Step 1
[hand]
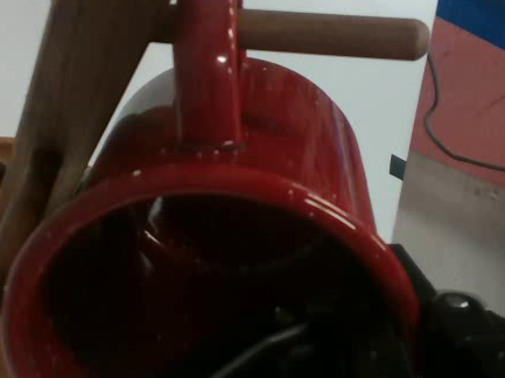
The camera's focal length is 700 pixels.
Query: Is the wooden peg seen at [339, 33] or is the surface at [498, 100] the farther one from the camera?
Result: The surface at [498, 100]
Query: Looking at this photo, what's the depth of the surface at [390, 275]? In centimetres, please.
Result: 13.7 cm
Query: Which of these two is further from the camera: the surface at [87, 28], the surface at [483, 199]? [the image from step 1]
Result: The surface at [483, 199]
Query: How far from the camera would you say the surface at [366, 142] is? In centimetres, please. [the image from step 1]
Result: 54.8 cm
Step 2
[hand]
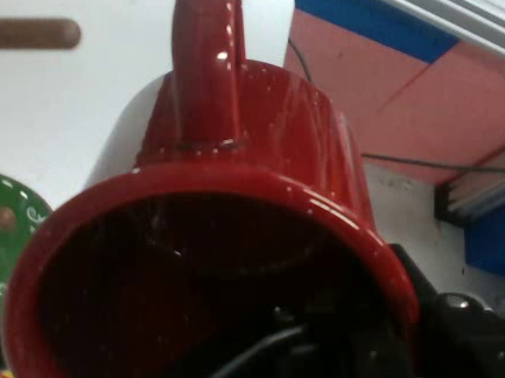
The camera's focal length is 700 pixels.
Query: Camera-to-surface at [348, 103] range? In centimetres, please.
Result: 123.8 cm
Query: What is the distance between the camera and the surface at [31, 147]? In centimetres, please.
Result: 52.2 cm
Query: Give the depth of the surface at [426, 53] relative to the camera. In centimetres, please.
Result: 110.1 cm
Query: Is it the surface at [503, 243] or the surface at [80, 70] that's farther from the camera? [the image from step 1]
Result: The surface at [503, 243]
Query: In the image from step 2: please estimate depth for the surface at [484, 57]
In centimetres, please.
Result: 109.8 cm
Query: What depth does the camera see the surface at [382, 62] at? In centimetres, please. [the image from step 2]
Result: 113.1 cm
